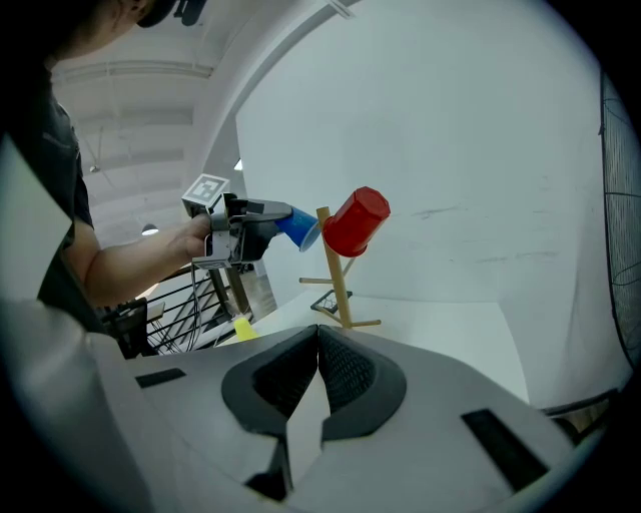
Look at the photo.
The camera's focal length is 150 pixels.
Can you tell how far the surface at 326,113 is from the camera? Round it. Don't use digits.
eighteen inches
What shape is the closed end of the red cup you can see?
Roughly round, with faceted edges
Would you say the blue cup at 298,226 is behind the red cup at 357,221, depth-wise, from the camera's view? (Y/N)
Y
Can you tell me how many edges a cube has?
A cube has twelve edges.
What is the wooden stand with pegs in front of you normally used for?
It is normally used for hanging cups or mugs.
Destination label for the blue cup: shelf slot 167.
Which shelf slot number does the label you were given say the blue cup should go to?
The label says the blue cup should go to shelf slot 167.
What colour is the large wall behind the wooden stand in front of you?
White
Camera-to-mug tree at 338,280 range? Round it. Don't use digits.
ten inches
